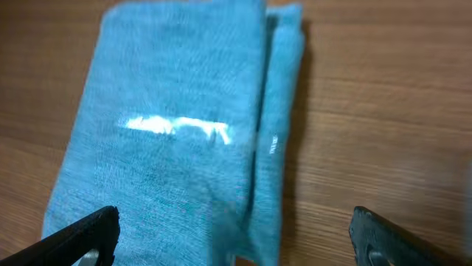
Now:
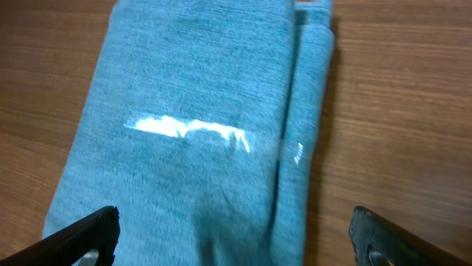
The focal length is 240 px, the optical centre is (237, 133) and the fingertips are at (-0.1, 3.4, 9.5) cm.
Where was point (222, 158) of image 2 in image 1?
[204, 150]
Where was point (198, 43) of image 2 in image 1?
[180, 47]
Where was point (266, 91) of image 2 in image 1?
[241, 89]
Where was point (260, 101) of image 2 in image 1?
[236, 98]
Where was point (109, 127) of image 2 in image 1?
[102, 126]
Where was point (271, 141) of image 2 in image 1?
[246, 133]
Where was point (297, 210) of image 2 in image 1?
[273, 195]
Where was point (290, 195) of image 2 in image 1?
[265, 181]
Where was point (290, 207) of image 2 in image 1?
[266, 193]
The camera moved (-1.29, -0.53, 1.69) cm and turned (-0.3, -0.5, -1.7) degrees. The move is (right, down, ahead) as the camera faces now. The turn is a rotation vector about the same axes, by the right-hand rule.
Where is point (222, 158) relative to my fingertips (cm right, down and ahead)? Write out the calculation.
Match in image 1: (204, 150)
Lens distortion: small
Corrected for the turn = (204, 150) rotated by (0.3, 0.5, 1.7) degrees = (206, 148)
Parallax in x = 206 - 222 = -16 px
Pixels from centre = 206 - 237 = -31 px
Depth = (focal length × move right - pixels from centre × move ahead) / parallax = (240 × (-1.29) - (-31) × 1.69) / (-16) = (-309.6 - (-52.39)) / (-16) = -257.21 / (-16) = 16.1 cm
Right of the camera = (x - centre x) × depth / focal length = (222 - 237) × 16.1 / 240 = -1.0 cm
Down from the camera = (y - centre y) × depth / focal length = (158 - 133) × 16.1 / 240 = 1.7 cm
From the fingertips = (right, down, depth) - fingertips = (-1.0, 1.7, 16.1) - (-0.1, 3.4, 9.5) = (-0.9, -1.7, 6.6) cm
Between the fingers? no
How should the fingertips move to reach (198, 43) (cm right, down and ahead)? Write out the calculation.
Match in image 1: (180, 47)
Lens distortion: small
Corrected for the turn = (180, 47) rotated by (0.3, 0.5, 1.7) degrees = (185, 44)
Parallax in x = 185 - 198 = -13 px
Pixels from centre = 185 - 237 = -52 px
Depth = (focal length × move right - pixels from centre × move ahead) / parallax = (240 × (-1.29) - (-52) × 1.69) / (-13) = (-309.6 - (-87.88)) / (-13) = -221.72 / (-13) = 17.1 cm
Right of the camera = (x - centre x) × depth / focal length = (198 - 237) × 17.1 / 240 = -2.8 cm
Down from the camera = (y - centre y) × depth / focal length = (43 - 133) × 17.1 / 240 = -6.4 cm
From the fingertips = (right, down, depth) - fingertips = (-2.8, -6.4, 17.1) - (-0.1, 3.4, 9.5) = (-2.7, -9.8, 7.6) cm
Between the fingers? no
